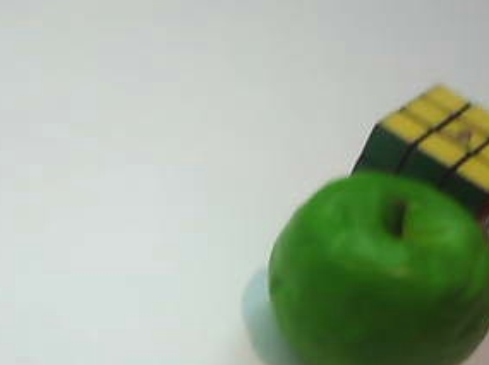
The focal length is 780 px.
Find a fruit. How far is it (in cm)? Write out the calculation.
Pixel: (383, 264)
Edge pixels: (289, 221), (476, 345)
Apparent size = √((476 − 289)² + (345 − 221)²) = 224 px
Real size ≈ 7.6 cm
Depth = focal length × real size ÷ apparent size = 780 × 7.6 ÷ 224 = 26.5 cm
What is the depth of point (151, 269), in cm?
33.1
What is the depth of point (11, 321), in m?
0.300
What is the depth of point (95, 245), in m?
0.335
